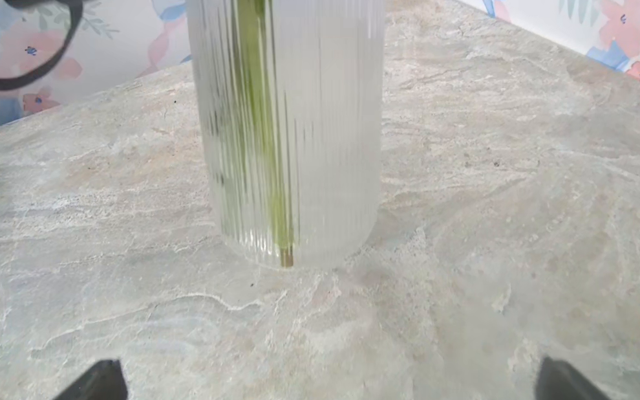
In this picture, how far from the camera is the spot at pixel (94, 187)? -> ~46 cm
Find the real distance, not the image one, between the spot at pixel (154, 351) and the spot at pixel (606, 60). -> ~58 cm
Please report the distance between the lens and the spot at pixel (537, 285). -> ~32 cm
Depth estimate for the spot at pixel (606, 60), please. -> ~52 cm
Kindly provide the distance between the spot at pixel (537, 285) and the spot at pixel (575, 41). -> ~39 cm
